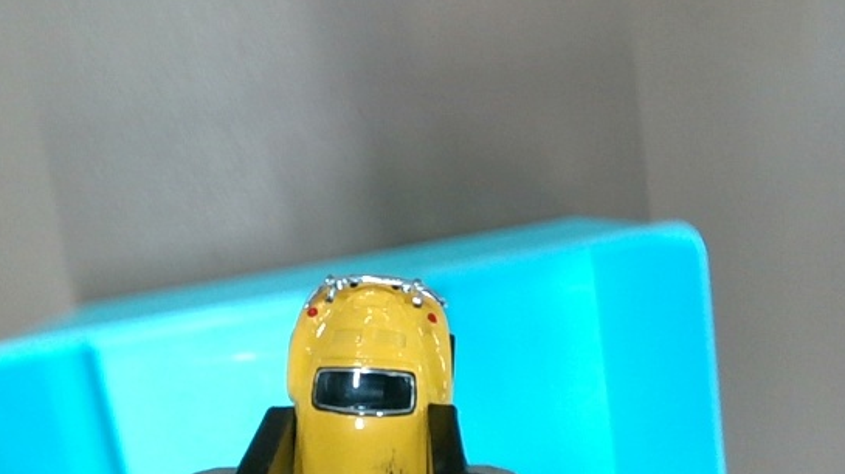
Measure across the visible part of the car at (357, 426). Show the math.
Physical size ≈ 3.3 cm
Edges: (296, 426), (426, 427)
Apparent size = √((426 - 296)² + (427 - 426)²) = 130 px
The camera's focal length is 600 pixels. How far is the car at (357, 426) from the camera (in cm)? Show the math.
Distance from the camera = focal length · physical size / apparent size = 600 · 3.3 / 130 = 15.2 cm
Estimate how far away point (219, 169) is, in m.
0.327
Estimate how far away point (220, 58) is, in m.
0.321
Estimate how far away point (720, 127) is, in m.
0.361
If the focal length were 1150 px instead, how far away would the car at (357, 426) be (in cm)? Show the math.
Distance from the camera = focal length · physical size / apparent size = 1150 · 3.3 / 130 = 29.2 cm
